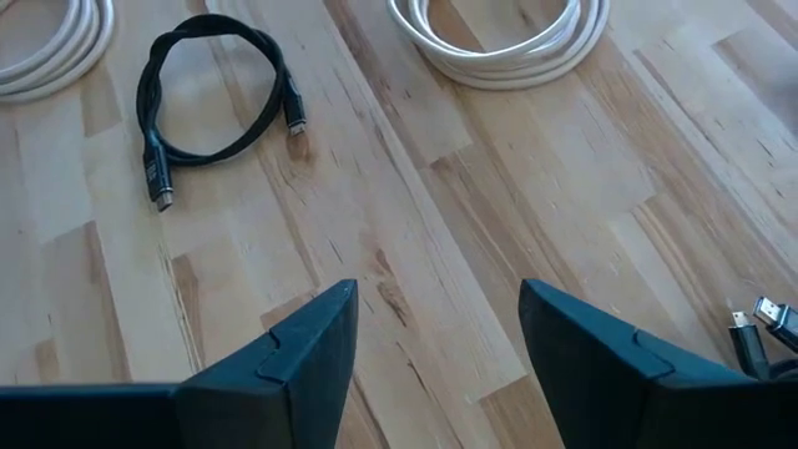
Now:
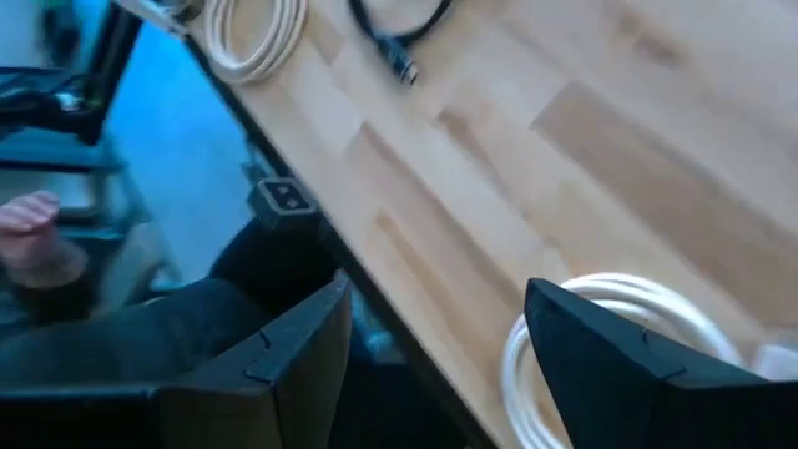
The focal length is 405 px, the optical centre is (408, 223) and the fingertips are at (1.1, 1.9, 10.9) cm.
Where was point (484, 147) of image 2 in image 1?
[203, 319]
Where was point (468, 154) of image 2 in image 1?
[183, 318]
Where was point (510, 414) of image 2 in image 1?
out of view
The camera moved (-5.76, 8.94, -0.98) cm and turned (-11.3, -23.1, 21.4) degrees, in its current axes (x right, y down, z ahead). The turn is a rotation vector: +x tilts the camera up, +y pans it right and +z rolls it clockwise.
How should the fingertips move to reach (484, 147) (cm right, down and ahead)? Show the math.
Match in image 1: (203, 319)
Lens distortion: small
With the camera's turn undone = (203, 319) rotated by (11.3, 23.1, -21.4) degrees = (410, 264)
Parallax in y = 264 - 147 = 117 px
Pixels from centre = 264 - 223 = 41 px
Depth = (focal length × move down - pixels from centre × move ahead) / parallax = (405 × 8.94 - 41 × (-0.98)) / 117 = (3620.7 - (-40.18)) / 117 = 3660.88 / 117 = 31.3 cm
Right of the camera = (x - centre x) × depth / focal length = (484 - 408) × 31.3 / 405 = 5.9 cm
Down from the camera = (y - centre y) × depth / focal length = (147 - 223) × 31.3 / 405 = -5.9 cm
From the fingertips = (right, down, depth) - fingertips = (5.9, -5.9, 31.3) - (1.1, 1.9, 10.9) = (4.8, -7.8, 20.4) cm
Between the fingers? no
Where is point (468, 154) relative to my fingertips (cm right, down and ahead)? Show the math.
Match in image 1: (183, 318)
Lens distortion: small
With the camera's turn undone = (183, 318) rotated by (11.3, 23.1, -21.4) degrees = (395, 268)
Parallax in y = 268 - 154 = 114 px
Pixels from centre = 268 - 223 = 45 px
Depth = (focal length × move down - pixels from centre × move ahead) / parallax = (405 × 8.94 - 45 × (-0.98)) / 114 = (3620.7 - (-44.1)) / 114 = 3664.8 / 114 = 32.1 cm
Right of the camera = (x - centre x) × depth / focal length = (468 - 408) × 32.1 / 405 = 4.8 cm
Down from the camera = (y - centre y) × depth / focal length = (154 - 223) × 32.1 / 405 = -5.5 cm
From the fingertips = (right, down, depth) - fingertips = (4.8, -5.5, 32.1) - (1.1, 1.9, 10.9) = (3.7, -7.4, 21.2) cm
Between the fingers? no
